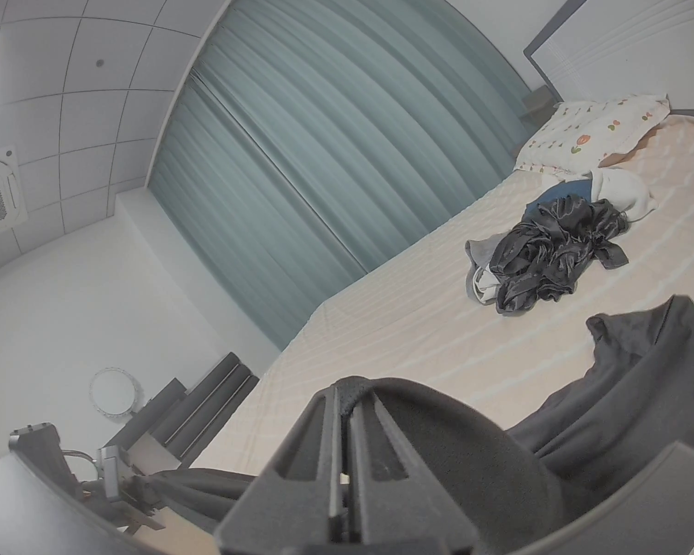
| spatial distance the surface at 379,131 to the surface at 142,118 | 2.32 m |
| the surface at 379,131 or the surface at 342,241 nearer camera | The surface at 379,131 |
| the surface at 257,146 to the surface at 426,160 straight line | 1.33 m |
